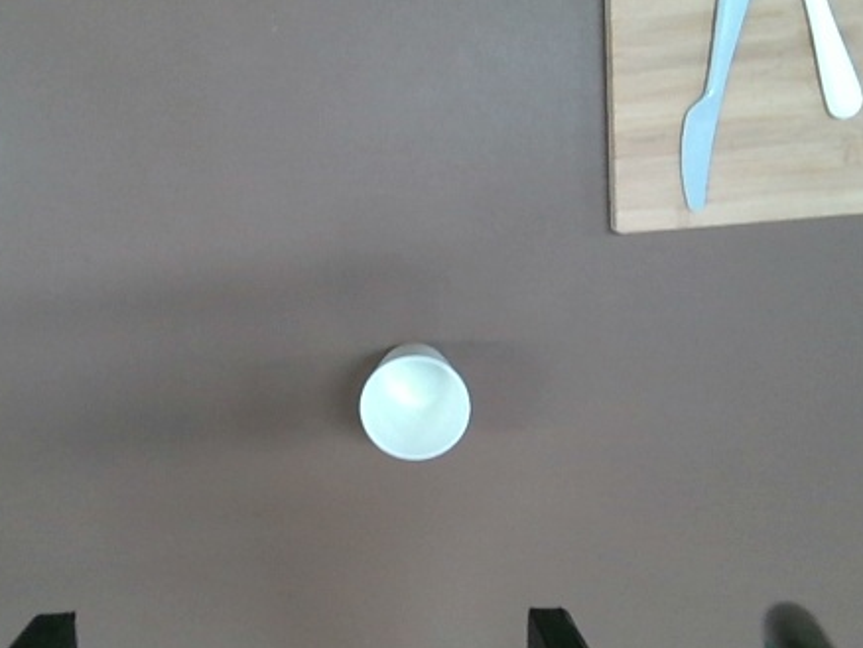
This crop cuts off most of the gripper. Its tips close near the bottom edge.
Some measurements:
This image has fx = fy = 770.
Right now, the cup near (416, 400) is 40 centimeters from the gripper tips.
